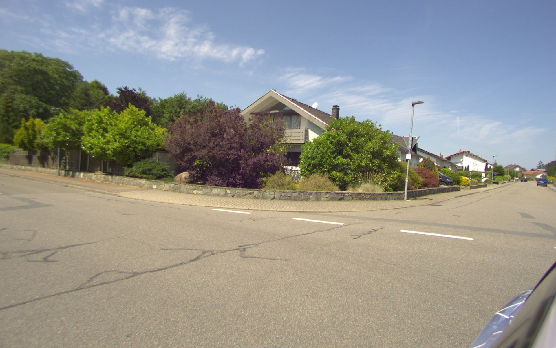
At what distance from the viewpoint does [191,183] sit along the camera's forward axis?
16.1m

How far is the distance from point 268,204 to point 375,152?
932 centimetres

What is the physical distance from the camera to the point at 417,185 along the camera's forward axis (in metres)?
18.5

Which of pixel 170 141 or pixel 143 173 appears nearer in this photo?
pixel 170 141

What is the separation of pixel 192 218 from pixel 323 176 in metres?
9.19

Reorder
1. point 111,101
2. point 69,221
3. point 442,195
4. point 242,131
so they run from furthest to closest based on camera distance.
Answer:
point 111,101 > point 442,195 > point 242,131 > point 69,221

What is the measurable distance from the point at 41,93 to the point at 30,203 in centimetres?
7497

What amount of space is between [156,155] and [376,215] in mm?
13400

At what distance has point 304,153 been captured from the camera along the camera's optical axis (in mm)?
19365

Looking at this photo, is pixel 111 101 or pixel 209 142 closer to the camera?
pixel 209 142

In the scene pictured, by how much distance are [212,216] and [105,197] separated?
625 centimetres

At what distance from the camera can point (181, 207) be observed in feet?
32.2

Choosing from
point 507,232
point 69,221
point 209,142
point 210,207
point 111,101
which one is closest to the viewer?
point 69,221

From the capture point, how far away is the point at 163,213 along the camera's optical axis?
8261 millimetres

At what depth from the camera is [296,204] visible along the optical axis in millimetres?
11533

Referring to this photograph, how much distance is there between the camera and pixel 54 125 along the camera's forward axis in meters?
19.3

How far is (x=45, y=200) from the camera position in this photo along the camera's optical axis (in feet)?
32.3

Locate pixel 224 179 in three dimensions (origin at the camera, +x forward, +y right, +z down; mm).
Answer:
(14462, -2512, 443)

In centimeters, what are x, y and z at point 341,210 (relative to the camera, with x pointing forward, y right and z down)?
(1081, 252, 146)

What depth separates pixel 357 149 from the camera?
17.6 m

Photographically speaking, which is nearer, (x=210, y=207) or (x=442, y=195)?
(x=210, y=207)

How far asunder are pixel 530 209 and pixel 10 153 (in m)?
41.3

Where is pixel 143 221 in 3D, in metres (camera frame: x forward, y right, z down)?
(6.96, -3.17, 1.19)
